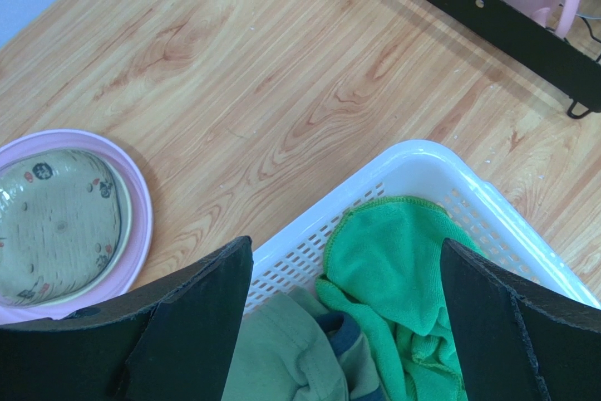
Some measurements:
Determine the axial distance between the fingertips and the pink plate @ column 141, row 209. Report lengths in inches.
That'd be 5.2 in.
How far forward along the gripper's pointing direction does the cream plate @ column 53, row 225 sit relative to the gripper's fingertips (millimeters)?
Estimated 126 mm.
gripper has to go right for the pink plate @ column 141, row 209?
No
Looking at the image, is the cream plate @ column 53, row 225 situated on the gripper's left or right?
Easy: left.
